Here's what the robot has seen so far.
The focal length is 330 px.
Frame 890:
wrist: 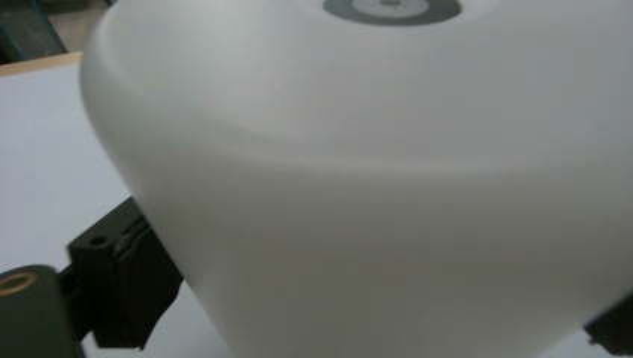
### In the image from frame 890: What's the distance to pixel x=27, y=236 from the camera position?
6.6 inches

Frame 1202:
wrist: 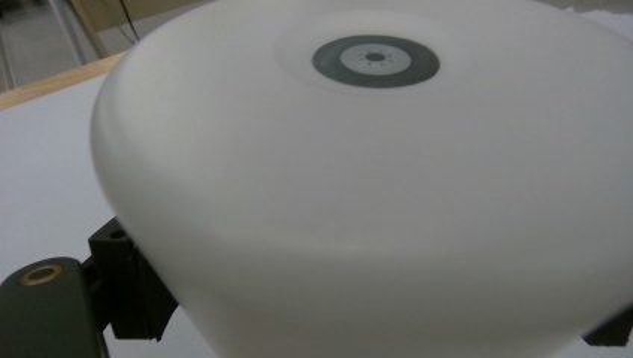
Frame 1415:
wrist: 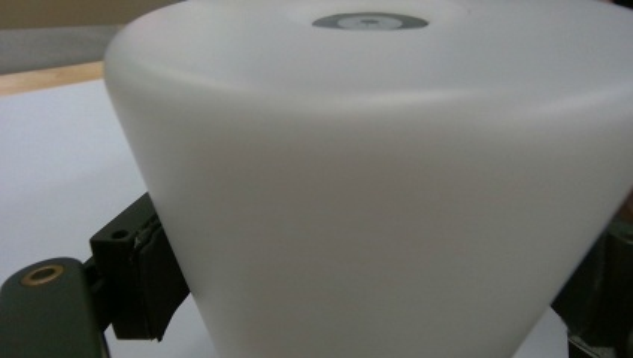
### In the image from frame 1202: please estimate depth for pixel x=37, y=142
9.5 inches

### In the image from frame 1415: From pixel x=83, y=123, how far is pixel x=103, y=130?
0.8 inches

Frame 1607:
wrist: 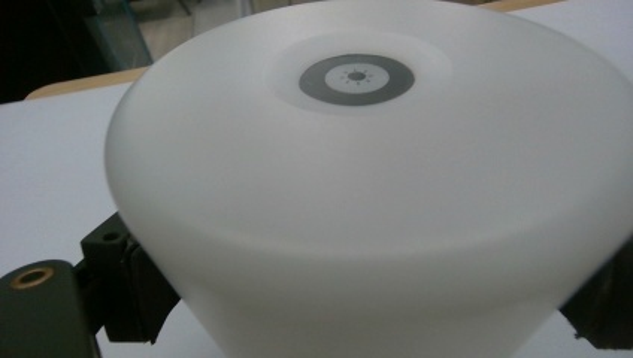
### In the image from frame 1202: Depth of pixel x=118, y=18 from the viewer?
51.2 inches

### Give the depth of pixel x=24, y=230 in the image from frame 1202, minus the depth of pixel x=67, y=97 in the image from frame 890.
-3.1 inches

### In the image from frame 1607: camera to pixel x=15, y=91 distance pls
40.5 inches

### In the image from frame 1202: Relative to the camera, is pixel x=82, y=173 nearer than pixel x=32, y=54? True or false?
True

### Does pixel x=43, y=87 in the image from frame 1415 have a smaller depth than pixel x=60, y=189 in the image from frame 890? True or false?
False

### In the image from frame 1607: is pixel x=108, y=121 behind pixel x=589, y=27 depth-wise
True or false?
False

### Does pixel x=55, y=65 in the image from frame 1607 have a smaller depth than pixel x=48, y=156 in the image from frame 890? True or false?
False

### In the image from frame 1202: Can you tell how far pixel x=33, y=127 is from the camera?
10.0 inches

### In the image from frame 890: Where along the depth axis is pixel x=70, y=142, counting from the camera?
8.8 inches

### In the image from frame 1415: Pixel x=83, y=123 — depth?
11.7 inches

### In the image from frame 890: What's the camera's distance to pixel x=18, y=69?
13.5 inches

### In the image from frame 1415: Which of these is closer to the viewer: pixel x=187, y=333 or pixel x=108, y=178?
Pixel x=187, y=333

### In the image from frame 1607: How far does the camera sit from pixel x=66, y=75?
42.1 inches

